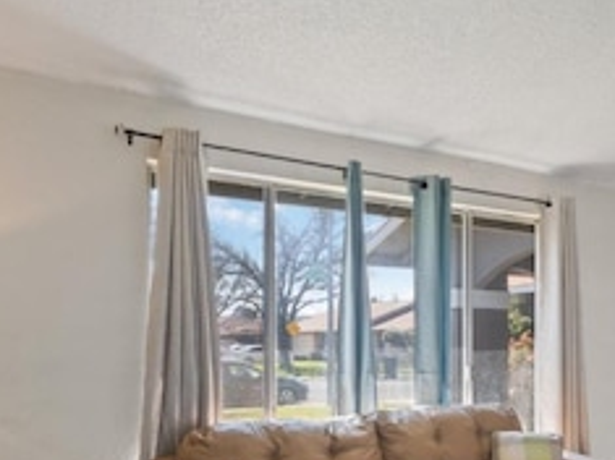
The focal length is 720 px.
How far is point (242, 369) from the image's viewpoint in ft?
11.4

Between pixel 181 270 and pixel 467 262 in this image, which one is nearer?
pixel 181 270

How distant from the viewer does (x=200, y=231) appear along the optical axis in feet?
10.6

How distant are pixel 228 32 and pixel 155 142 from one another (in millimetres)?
606

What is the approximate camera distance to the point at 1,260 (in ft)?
9.99

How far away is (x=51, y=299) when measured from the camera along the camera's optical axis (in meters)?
3.09

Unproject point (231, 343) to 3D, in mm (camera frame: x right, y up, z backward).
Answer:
(-330, -546, -3477)

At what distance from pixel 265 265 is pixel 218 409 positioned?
756 mm

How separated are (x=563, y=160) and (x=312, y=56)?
1.83 meters

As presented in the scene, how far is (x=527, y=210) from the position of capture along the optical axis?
427cm

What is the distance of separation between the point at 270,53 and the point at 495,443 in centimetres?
203

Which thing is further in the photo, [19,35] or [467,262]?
[467,262]

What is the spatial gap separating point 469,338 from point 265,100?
68.9 inches

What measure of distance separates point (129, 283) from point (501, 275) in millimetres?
2169

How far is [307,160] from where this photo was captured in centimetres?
367

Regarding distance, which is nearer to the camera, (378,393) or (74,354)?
(74,354)

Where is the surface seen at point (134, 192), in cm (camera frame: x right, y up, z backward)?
(-67, 13, -327)

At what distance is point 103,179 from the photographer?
324 centimetres

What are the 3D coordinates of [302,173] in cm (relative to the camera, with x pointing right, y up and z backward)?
(1, 25, -366)

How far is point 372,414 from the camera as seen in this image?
3404mm

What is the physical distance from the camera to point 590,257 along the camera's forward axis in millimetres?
4410
